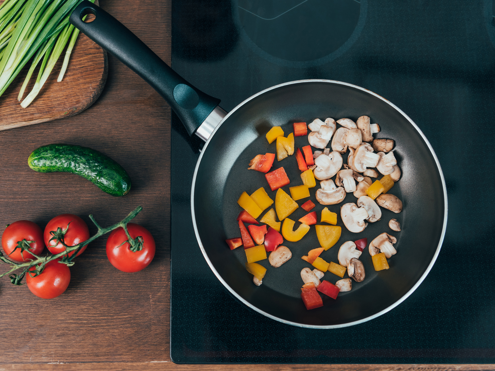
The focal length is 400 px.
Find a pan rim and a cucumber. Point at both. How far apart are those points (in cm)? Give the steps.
Pan rim: pixel (290, 322), depth ≈ 38.7 cm
Cucumber: pixel (82, 166), depth ≈ 42.3 cm
Gap across the image ≈ 26.3 cm
Depth gap = 42.3 - 38.7 = 3.6 cm
Total distance = sqrt(gap across the image^2 + depth gap^2) = sqrt(26.3^2 + 3.6^2) = 26.5 cm
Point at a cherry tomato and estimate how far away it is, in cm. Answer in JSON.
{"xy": [124, 250], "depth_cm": 41.1}
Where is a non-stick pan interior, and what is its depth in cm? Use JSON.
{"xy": [287, 279], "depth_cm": 43.2}
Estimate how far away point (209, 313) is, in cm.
41.3
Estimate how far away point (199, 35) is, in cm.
45.9
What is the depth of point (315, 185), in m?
0.45
